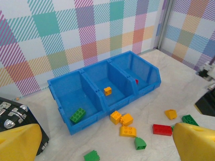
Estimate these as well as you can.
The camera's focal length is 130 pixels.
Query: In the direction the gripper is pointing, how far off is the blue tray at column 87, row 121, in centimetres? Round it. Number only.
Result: 30
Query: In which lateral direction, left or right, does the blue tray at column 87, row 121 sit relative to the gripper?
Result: left
